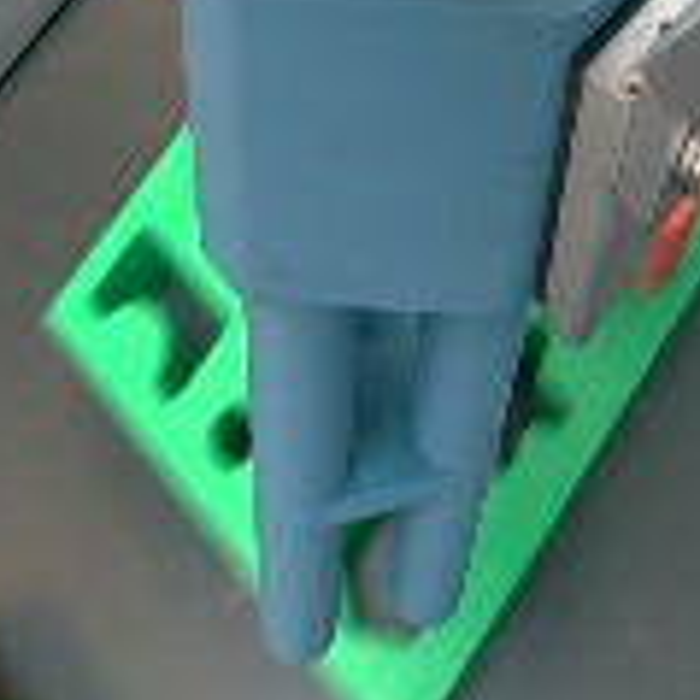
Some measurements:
**Estimate the distance from the camera to pixel <14, 467>. Use inches. Write numbers in words.**
nineteen inches

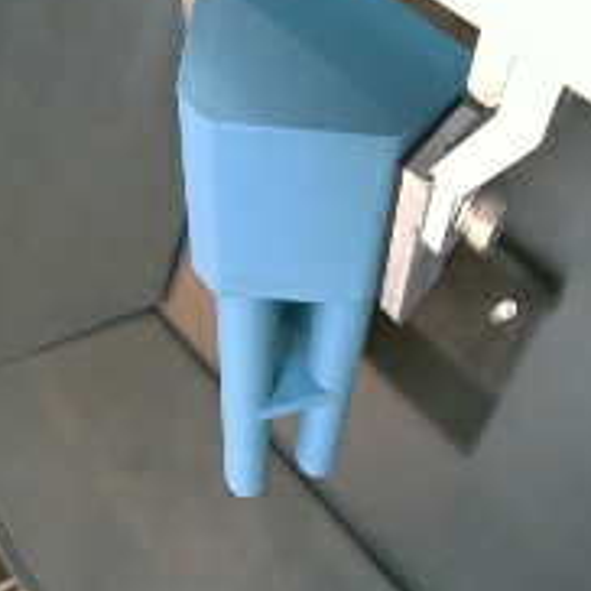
**Estimate the distance from the camera to pixel <17, 388>. Use inches. Write numbers in words.**
nineteen inches

